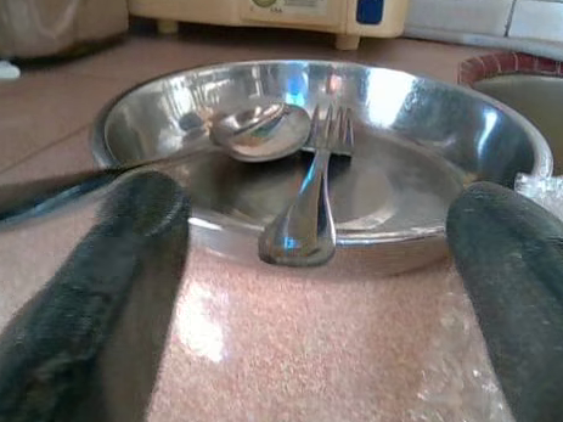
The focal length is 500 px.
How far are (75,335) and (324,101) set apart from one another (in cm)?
20.4

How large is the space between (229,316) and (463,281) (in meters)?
0.070

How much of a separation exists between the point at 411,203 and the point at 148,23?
0.306 meters

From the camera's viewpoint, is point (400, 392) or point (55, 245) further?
point (55, 245)

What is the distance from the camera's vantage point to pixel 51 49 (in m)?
0.312

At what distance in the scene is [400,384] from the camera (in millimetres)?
120

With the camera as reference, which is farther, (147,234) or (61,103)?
(61,103)

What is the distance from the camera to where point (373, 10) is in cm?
33.2

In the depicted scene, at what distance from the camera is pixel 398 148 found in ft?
0.755

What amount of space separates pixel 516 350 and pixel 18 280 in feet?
0.462

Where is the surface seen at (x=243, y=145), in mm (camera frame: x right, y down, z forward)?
(-16, -28, 210)

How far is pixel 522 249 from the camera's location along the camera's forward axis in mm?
76

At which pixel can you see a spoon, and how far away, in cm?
(262, 129), 21.9 cm

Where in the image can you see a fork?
(311, 192)

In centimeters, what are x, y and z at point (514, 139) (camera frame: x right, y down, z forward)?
(9.0, -2.8, 18.4)

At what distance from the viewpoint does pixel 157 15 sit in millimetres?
373

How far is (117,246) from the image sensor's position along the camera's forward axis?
0.075 metres

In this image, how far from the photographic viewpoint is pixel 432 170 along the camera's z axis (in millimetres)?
212

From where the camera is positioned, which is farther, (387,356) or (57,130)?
(57,130)
